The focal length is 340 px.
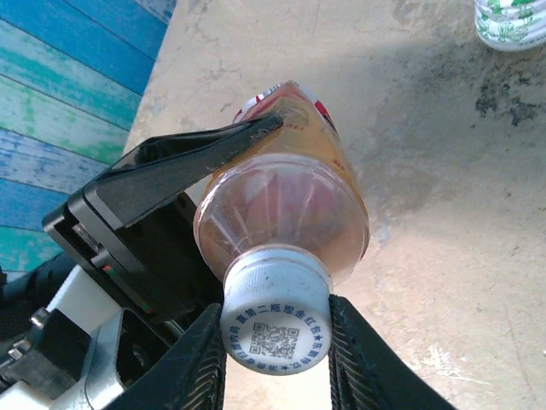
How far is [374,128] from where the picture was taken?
33.7cm

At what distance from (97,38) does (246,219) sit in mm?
686

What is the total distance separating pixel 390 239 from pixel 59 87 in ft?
2.044

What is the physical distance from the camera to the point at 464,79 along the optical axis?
0.965 feet

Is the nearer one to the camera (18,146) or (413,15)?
(413,15)

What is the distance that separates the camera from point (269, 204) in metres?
0.112

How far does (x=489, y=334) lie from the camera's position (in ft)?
0.793

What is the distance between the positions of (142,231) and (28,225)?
60.1 centimetres

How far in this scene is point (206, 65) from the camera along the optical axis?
544 millimetres

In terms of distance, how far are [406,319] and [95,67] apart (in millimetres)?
678

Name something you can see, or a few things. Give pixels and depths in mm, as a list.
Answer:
- white cap [278, 328]: 82 mm

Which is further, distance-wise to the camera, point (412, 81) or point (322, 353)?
point (412, 81)

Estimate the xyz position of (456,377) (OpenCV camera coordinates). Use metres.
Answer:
(0.137, 0.130, 0.247)

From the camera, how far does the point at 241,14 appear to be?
1.705 ft

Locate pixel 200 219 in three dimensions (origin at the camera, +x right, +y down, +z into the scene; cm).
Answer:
(-2.7, 0.6, 12.3)

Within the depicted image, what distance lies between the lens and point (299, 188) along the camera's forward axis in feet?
0.366

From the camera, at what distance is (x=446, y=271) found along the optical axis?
268mm
